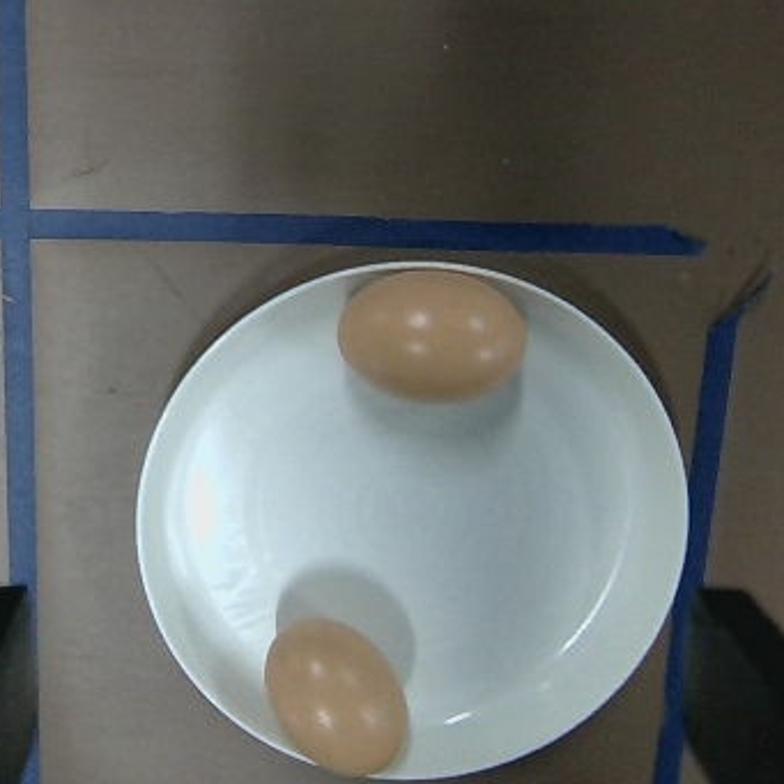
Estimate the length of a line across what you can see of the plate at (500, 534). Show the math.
Real span ≈ 18.3 cm
Edge pixels: (149, 456), (677, 581)
Span in the image = sqrt((677 - 149)^2 + (581 - 456)^2) = 543 px
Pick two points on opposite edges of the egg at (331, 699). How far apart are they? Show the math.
Real span ≈ 4.1 cm
Edge pixels: (283, 726), (390, 668)
Span in the image = sqrt((390 - 283)^2 + (726 - 668)^2) = 122 px
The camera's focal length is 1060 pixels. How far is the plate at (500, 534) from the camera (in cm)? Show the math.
Distance from the camera = focal length * real span / span in the image = 1060 * 18.3 / 543 = 35.7 cm
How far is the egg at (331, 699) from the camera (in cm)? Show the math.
Distance from the camera = focal length * real span / span in the image = 1060 * 4.1 / 122 = 35.6 cm
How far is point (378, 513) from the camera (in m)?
0.37
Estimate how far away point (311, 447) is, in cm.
36.3
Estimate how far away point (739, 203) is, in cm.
35.0
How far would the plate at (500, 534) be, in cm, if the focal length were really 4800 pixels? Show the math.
Distance from the camera = focal length * real span / span in the image = 4800 * 18.3 / 543 = 161.8 cm
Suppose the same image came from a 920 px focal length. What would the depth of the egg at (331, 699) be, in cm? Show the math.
Distance from the camera = focal length * real span / span in the image = 920 * 4.1 / 122 = 30.9 cm
